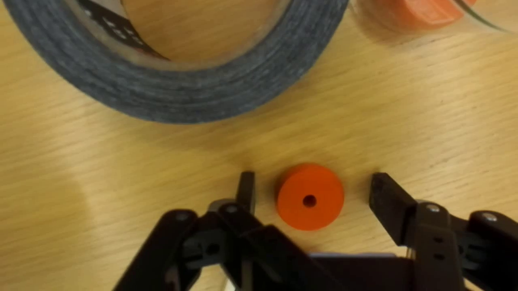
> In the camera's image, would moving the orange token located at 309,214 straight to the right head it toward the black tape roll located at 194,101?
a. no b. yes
a
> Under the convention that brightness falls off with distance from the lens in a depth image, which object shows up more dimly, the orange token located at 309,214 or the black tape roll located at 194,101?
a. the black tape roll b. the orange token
b
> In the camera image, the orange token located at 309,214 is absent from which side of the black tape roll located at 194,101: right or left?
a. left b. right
a
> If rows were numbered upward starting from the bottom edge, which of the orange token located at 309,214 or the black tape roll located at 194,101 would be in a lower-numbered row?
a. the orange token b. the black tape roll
a
